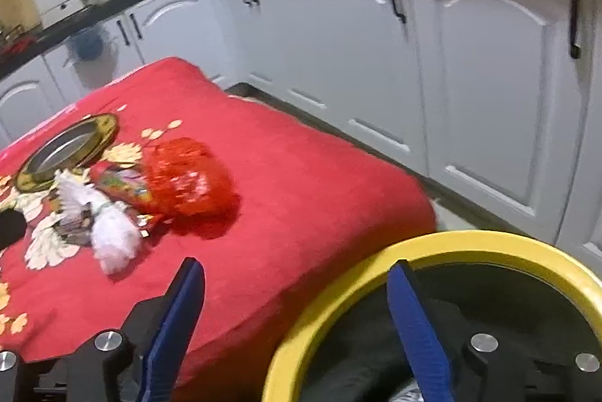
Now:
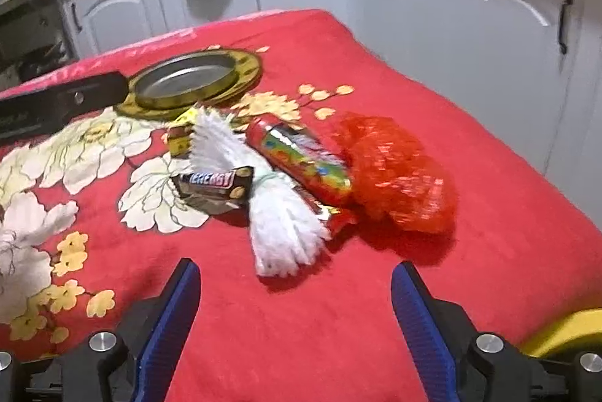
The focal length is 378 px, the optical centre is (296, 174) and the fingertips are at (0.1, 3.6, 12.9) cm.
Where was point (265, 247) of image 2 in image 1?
[102, 254]
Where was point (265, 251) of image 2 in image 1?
[103, 259]
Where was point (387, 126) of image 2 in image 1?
[173, 144]
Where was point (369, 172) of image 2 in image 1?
[151, 181]
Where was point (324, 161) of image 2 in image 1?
[139, 184]
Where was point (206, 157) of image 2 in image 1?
[71, 205]
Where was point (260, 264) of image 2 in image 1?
[104, 267]
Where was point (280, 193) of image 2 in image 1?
[109, 216]
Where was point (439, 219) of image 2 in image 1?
[207, 200]
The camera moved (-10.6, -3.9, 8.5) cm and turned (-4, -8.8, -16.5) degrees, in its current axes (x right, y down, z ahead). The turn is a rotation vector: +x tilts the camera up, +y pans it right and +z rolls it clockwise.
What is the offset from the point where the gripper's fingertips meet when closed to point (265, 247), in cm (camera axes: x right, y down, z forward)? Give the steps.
Match in image 1: (102, 254)
Lens distortion: too large to triangulate
Depth ~ 21.3 cm
Right of the camera = (x - centre x) * depth / focal length = (265 - 296) * 21.3 / 378 = -1.7 cm
Down from the camera = (y - centre y) * depth / focal length = (247 - 174) * 21.3 / 378 = 4.1 cm
From the fingertips = (right, down, depth) - fingertips = (-1.7, 4.1, 21.3) - (0.1, 3.6, 12.9) = (-1.8, 0.5, 8.4) cm
Would closing now pinch that exact spot? no
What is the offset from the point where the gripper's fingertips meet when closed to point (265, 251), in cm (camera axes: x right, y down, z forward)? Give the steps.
Match in image 1: (103, 259)
Lens distortion: too large to triangulate
Depth ~ 21.3 cm
Right of the camera = (x - centre x) * depth / focal length = (265 - 296) * 21.3 / 378 = -1.7 cm
Down from the camera = (y - centre y) * depth / focal length = (251 - 174) * 21.3 / 378 = 4.3 cm
From the fingertips = (right, down, depth) - fingertips = (-1.7, 4.3, 21.3) - (0.1, 3.6, 12.9) = (-1.8, 0.7, 8.4) cm
Would closing now pinch that exact spot? no
